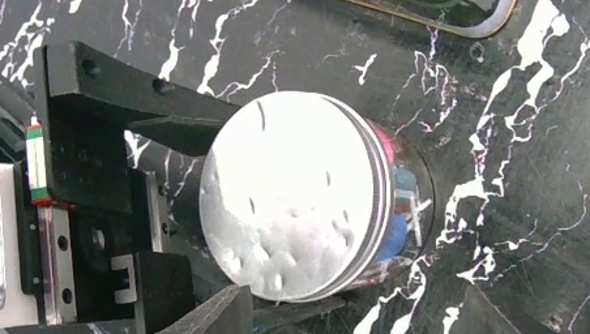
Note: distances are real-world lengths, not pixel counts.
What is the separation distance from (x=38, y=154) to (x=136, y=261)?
0.193 ft

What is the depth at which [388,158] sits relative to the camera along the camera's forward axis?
213mm

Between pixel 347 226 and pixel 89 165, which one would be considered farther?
pixel 89 165

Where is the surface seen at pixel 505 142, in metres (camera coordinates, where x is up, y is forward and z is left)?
(0.011, 0.240, -0.092)

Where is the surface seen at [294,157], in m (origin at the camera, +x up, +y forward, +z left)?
(0.003, 0.221, 0.000)

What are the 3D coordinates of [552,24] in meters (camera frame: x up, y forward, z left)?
(0.061, 0.234, -0.109)

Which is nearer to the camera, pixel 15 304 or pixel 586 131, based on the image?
pixel 15 304

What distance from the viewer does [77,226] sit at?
233mm

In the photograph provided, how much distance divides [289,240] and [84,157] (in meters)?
0.087

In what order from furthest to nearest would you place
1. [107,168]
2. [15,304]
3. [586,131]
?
[107,168] → [586,131] → [15,304]

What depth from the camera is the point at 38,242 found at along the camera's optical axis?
21.6 centimetres

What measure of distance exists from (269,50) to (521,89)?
0.140 meters

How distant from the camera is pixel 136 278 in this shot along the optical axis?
24.4 cm

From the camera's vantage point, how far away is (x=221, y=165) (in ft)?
0.790

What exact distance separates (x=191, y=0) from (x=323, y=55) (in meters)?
0.103

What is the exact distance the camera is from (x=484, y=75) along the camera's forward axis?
249 mm

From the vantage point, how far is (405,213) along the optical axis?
22.3 centimetres

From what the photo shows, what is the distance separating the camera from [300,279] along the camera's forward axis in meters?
0.213

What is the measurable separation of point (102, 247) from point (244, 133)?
0.077 metres

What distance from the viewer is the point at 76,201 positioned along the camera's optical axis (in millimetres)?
222

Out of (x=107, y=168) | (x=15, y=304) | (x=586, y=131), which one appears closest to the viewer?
(x=15, y=304)

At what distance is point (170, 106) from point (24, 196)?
0.069 meters

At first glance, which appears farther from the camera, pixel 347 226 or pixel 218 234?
pixel 218 234
